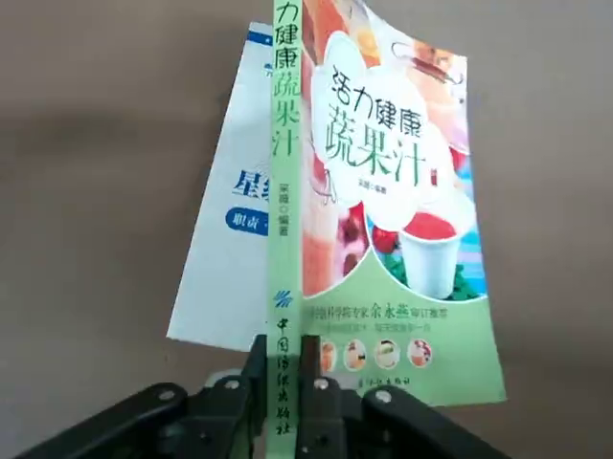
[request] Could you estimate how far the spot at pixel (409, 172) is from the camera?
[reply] approx. 23.3 centimetres
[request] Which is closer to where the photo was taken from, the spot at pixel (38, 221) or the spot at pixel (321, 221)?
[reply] the spot at pixel (321, 221)
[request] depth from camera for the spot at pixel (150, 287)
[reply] approx. 27.2 centimetres
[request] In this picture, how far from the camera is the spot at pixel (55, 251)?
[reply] approx. 27.3 centimetres
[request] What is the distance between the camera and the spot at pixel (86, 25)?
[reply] approx. 32.1 centimetres
